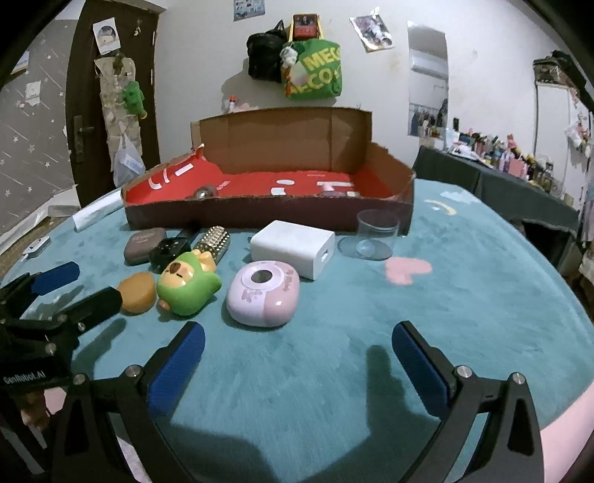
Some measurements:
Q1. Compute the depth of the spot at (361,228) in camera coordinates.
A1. 0.192 metres

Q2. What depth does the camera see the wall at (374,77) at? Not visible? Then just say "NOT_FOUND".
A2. 1.006 metres

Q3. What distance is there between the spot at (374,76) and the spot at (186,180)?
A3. 1.335 metres

